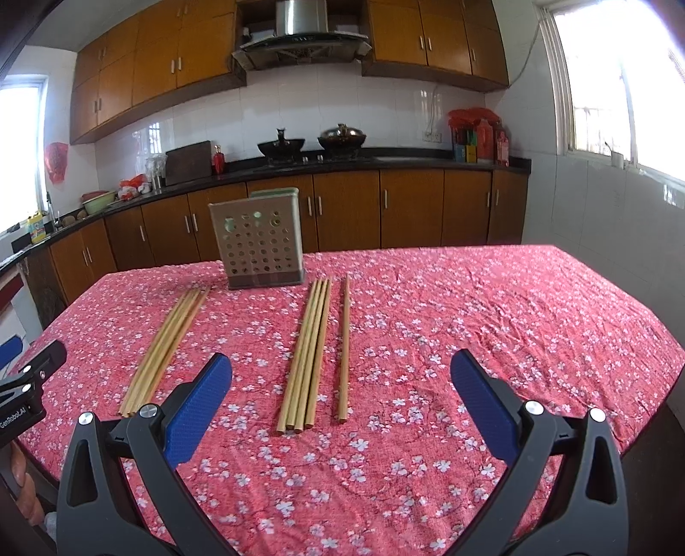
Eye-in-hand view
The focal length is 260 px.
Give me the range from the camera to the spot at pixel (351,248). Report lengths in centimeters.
~158.3 cm

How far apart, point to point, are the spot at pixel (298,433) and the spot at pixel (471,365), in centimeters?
~15.3 cm

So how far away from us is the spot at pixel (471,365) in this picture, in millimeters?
~89 mm

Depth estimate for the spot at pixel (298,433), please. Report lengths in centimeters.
~18.1 cm

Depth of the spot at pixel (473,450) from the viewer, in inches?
~6.0 in

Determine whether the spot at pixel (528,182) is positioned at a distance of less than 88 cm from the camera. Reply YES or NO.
NO

